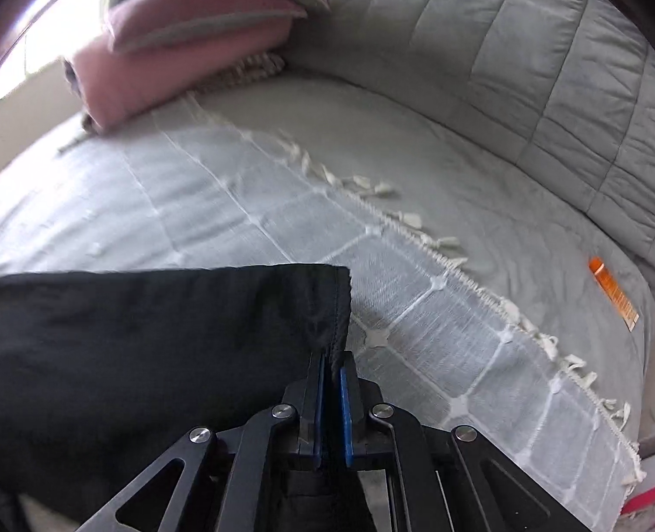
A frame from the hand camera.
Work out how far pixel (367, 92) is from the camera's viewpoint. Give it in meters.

0.474 metres

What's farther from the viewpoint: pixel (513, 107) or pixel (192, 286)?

Pixel (513, 107)

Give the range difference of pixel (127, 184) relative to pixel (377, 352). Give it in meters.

0.091 metres

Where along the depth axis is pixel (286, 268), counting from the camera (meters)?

0.161 metres

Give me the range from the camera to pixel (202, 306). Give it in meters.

0.147 metres

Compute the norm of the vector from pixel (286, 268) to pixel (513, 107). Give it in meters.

0.439 metres

